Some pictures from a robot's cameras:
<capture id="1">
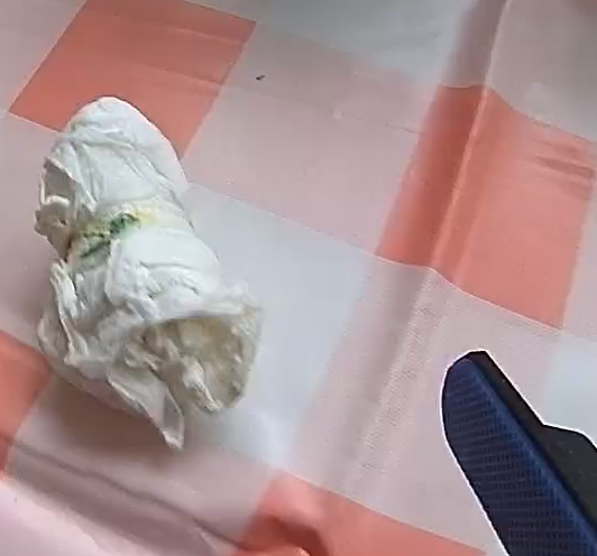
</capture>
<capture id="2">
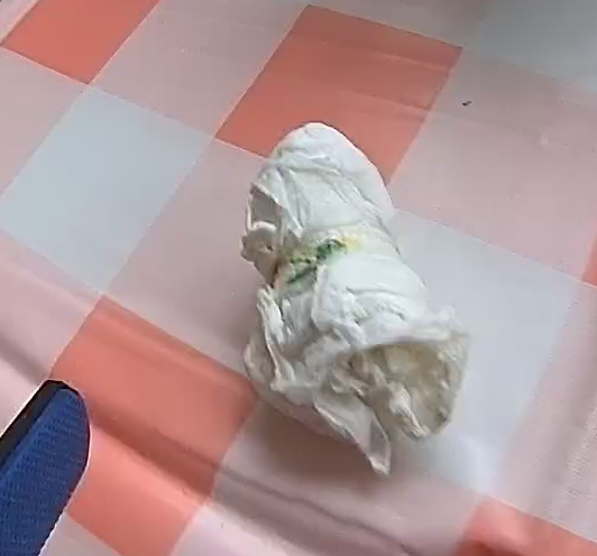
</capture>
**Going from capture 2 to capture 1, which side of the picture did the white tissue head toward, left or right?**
Left

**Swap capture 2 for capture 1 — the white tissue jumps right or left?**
Left

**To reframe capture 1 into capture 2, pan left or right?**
Left

